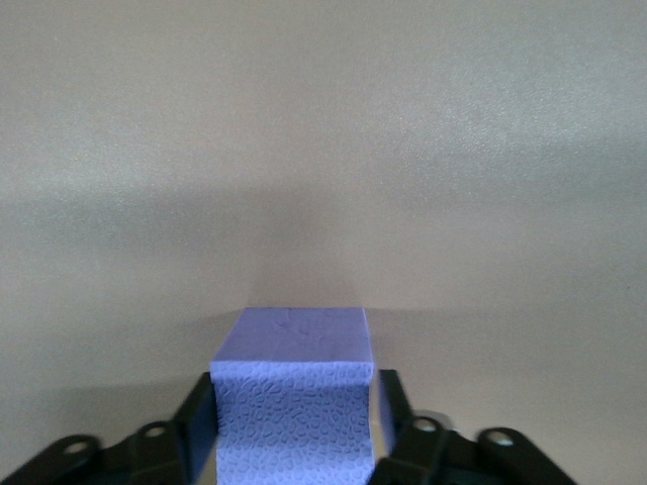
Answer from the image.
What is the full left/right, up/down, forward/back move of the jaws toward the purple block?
left 0.1 centimetres, up 2.0 centimetres and back 2.5 centimetres
